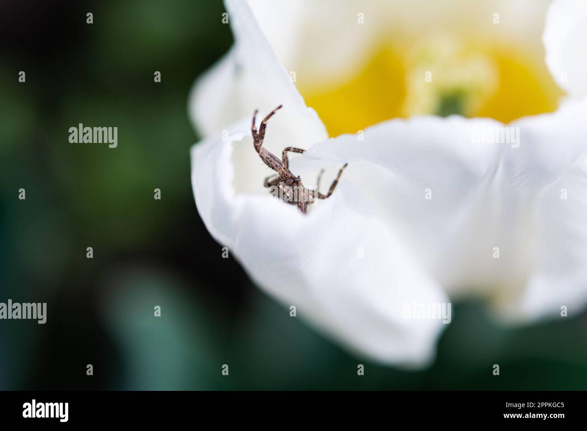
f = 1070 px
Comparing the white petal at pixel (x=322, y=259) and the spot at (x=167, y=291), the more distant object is the spot at (x=167, y=291).
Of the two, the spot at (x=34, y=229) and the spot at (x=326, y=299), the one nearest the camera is the spot at (x=326, y=299).
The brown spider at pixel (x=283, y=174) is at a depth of 6 inches.
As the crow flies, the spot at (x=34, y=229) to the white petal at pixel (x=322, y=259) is 2 inches.
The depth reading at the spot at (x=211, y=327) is 6 inches.
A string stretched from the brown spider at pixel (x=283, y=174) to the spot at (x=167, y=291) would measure 1 inch.
